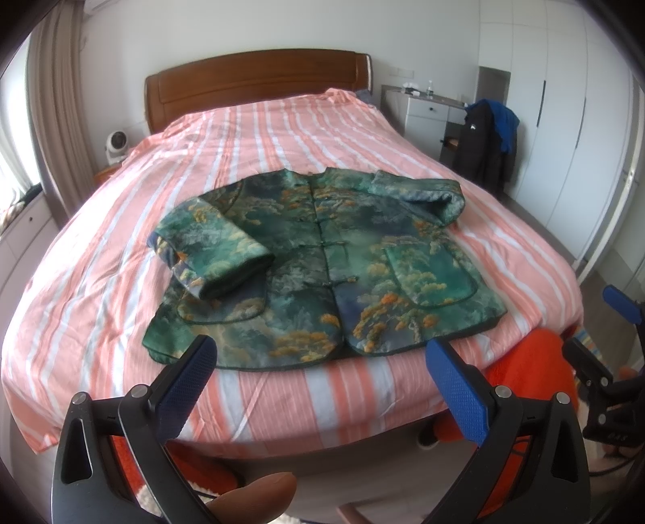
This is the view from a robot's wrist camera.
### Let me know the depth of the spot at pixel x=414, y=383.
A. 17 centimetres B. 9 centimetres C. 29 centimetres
C

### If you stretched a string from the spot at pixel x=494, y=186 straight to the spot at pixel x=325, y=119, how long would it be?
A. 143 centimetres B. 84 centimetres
A

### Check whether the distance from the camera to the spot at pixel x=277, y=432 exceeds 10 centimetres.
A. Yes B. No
A

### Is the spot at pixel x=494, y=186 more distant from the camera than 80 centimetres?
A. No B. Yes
B

